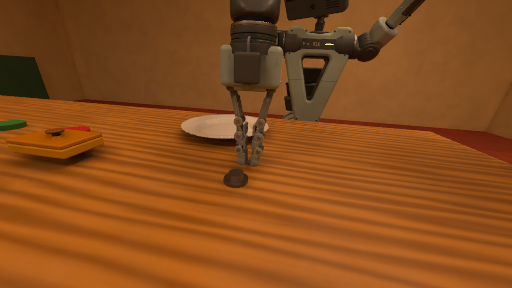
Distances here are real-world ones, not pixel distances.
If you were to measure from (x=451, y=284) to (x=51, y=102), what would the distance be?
1145mm

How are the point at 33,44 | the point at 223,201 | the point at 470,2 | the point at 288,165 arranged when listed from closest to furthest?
the point at 223,201 → the point at 288,165 → the point at 470,2 → the point at 33,44

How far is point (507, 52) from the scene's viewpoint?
10.764 ft

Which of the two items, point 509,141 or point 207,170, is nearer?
point 207,170

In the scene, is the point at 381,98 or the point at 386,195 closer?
the point at 386,195

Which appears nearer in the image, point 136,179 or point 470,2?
point 136,179

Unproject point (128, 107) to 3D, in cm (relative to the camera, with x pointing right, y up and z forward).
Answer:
(-48.8, 14.0, 69.0)

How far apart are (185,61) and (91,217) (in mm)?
4774

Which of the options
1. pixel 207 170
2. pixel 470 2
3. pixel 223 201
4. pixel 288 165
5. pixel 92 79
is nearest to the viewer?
pixel 223 201

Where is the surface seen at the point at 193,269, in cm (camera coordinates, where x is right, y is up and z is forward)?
(-5.0, -10.0, 14.4)

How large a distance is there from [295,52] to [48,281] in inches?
35.93

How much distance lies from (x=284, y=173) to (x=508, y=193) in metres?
0.330

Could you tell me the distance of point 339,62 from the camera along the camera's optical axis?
0.798 metres

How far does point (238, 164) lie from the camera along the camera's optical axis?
310 millimetres

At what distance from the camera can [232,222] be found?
0.627 ft

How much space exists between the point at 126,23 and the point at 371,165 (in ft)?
18.769

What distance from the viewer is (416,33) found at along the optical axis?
133.44 inches

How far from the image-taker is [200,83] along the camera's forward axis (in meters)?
4.380

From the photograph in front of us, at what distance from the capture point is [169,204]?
0.694ft

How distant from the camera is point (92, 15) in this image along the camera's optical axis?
4.209m

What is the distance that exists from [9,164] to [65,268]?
27.3cm

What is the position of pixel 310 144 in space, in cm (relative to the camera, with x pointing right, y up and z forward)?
(12.6, -0.1, 41.6)

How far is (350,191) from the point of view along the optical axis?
0.253 metres
